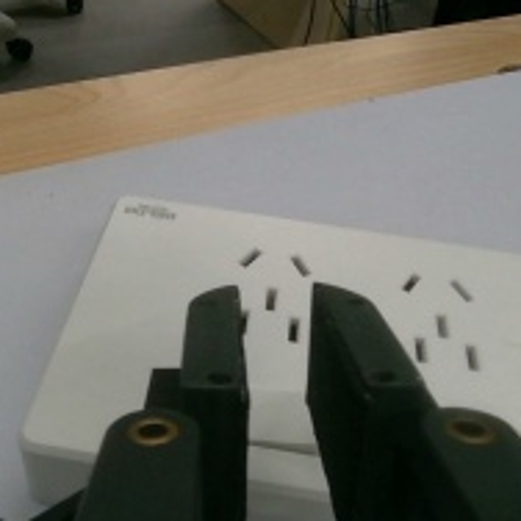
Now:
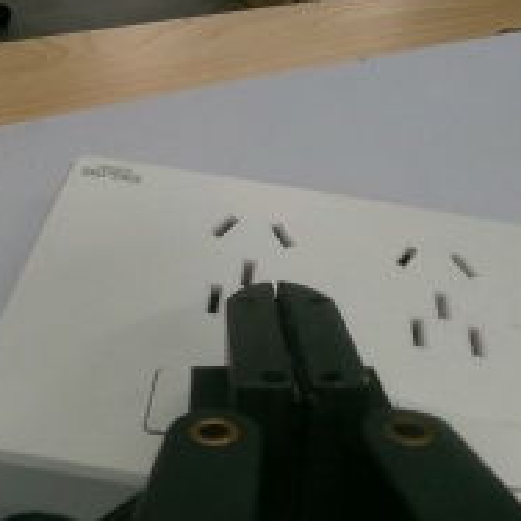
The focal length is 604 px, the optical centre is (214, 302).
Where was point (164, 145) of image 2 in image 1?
[192, 183]
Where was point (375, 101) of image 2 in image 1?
[383, 139]
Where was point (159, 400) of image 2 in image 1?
hidden
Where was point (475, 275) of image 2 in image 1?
[472, 299]
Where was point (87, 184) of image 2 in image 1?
[129, 221]
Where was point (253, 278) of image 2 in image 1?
[275, 303]
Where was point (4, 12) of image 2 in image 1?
[25, 47]
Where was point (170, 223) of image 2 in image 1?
[202, 255]
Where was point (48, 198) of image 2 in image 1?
[90, 232]
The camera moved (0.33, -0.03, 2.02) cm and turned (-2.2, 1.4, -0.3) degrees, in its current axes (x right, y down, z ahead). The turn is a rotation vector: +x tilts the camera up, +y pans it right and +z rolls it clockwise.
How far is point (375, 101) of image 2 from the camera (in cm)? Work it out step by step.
In image 1: (383, 139)
Lens distortion: small
Without the rotation = (383, 139) rotated by (2.2, -1.4, 0.3) degrees = (370, 116)
Shift in y = 116 − 101 = 15 px
Pixels from centre = 116 − 302 = -186 px
Depth = (focal length × move down − pixels from centre × move ahead) ÷ shift = (604 × (-0.03) − (-186) × 2.02) ÷ 15 = (-18.12 − (-375.72)) ÷ 15 = 357.6 ÷ 15 = 23.8 cm
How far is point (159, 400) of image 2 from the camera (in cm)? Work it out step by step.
In image 1: hidden, so can't triangulate
Depth ≈ 10.9 cm
